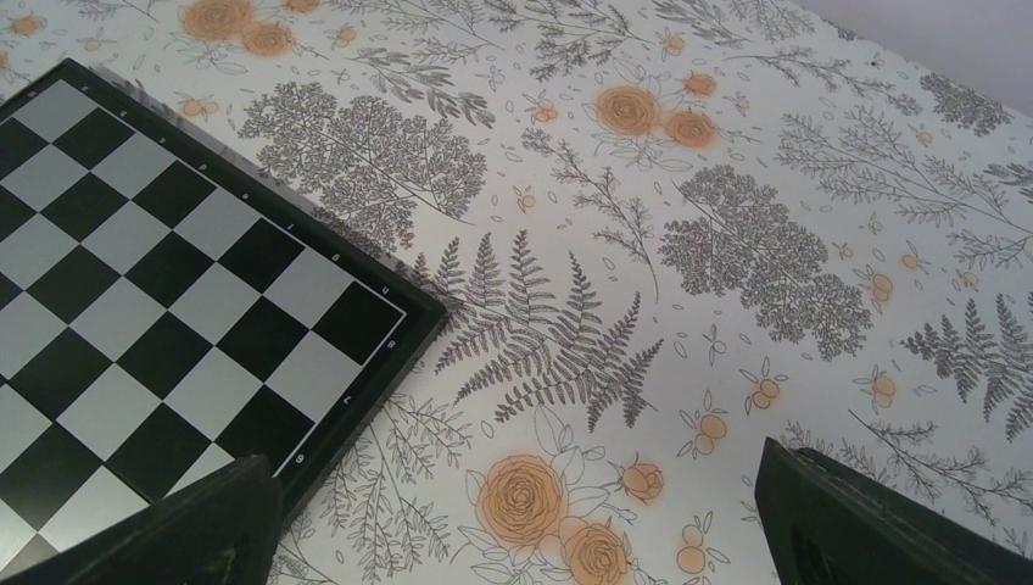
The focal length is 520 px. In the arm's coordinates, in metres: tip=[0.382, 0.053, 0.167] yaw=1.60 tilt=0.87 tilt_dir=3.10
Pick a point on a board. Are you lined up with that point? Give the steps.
Board: pixel (213, 338)
Where the gripper would land if it went straight down: (503, 514)
Gap right in the image ≈ -0.140 m
Gap up in the image ≈ 0.075 m
Image right, in the arm's axes = (cos(yaw), sin(yaw)) = (cos(1.60), sin(1.60)) = (-0.029, 1.000)
Image up, in the arm's axes = (-sin(yaw), cos(yaw)) = (-1.000, -0.029)
Move = gap right × image right + gap up × image up = -0.140 × (-0.029, 1.000) + 0.075 × (-1.000, -0.029) = (-0.071, -0.142) m
Target = tip + move = (0.382, 0.053) + (-0.071, -0.142) = (0.311, -0.089) m
Length of the move = √((-0.071)² + (-0.142)²) = 0.159 m
Lined up (within 0.02 m)? 0.159 ≥ 0.02, so no
